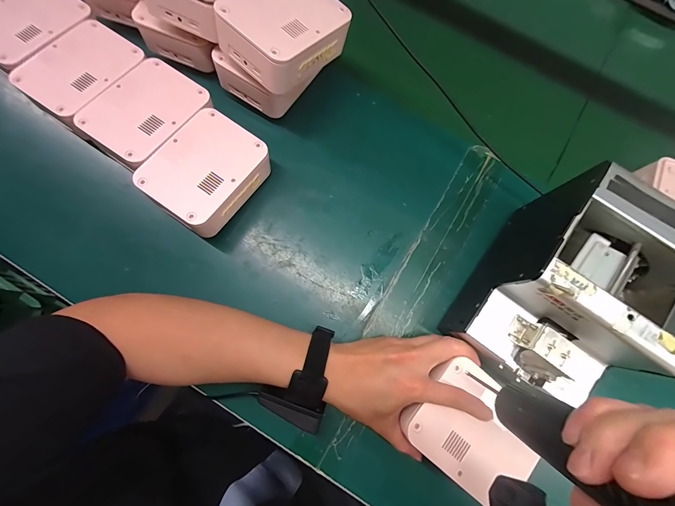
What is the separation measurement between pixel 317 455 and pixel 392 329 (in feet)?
0.53

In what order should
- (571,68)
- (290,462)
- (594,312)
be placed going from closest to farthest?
(594,312) < (290,462) < (571,68)

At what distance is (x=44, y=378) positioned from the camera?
0.22 meters

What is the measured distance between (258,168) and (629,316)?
1.205 feet

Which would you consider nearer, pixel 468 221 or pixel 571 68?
pixel 468 221

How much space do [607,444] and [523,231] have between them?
277 millimetres

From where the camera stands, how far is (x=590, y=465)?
0.447ft

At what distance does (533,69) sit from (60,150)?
763 millimetres

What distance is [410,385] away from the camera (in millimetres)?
288

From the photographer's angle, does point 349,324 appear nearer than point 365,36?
Yes

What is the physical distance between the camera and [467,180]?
409 mm

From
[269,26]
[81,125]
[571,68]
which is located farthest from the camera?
[571,68]

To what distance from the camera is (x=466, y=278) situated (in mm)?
382

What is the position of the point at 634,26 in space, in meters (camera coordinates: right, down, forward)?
(0.514, -0.393, 0.539)

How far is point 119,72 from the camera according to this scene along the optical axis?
0.36 metres

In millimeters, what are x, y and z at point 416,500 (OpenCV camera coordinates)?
(85, 267, 336)

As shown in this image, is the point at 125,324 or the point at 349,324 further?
the point at 349,324

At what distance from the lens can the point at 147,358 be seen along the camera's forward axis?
0.28 metres

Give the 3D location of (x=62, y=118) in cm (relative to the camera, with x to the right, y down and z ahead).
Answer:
(-30.5, -15.0, 34.5)

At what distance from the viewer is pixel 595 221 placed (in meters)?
0.28

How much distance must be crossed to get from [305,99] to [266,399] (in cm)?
37.6

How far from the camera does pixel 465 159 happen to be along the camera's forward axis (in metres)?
0.42

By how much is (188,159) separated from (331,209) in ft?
0.58
